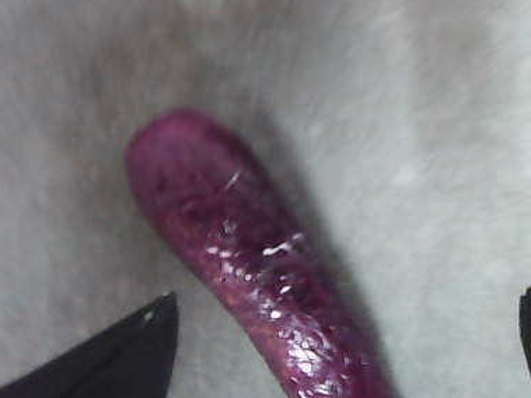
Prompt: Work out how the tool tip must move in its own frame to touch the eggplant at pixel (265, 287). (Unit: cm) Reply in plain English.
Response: The hand-frame displacement from the fingertips to the eggplant at pixel (265, 287) is 2.5 centimeters left, 2.3 centimeters down and 5.1 centimeters forward.

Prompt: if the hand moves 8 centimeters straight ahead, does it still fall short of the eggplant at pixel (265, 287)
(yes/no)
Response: No.

